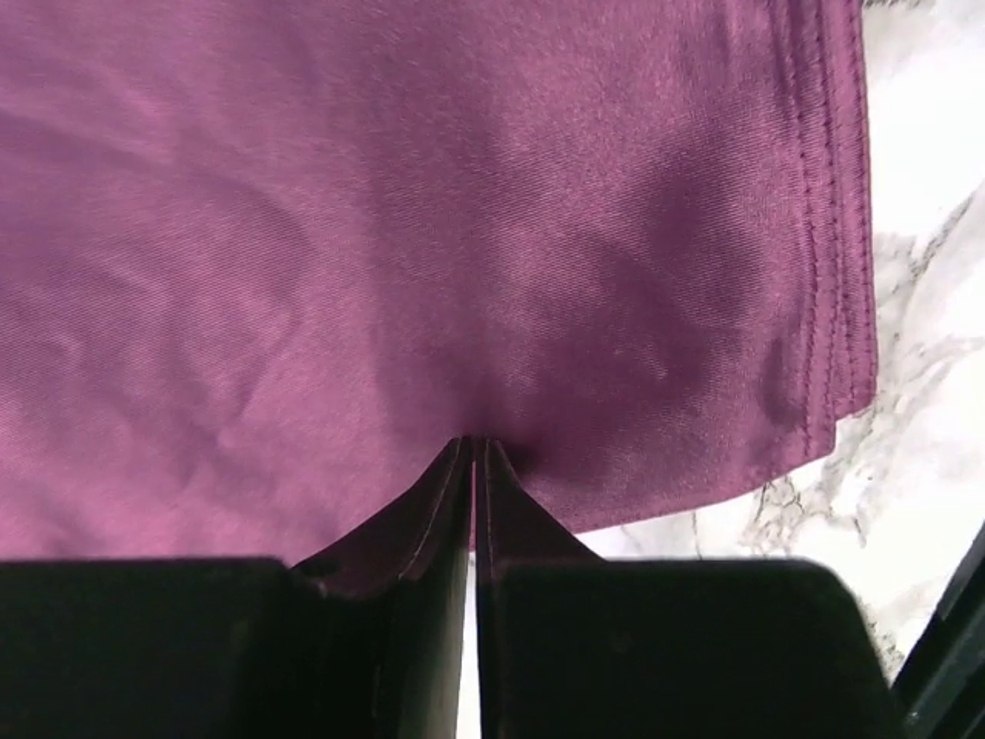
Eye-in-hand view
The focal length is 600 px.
For alignment with the cloth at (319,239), is a rightward move of the end effector required?
Answer:
Nope
Along the tool's pointing axis, how far past the tip is the cloth, in mm?
Answer:
About 23 millimetres
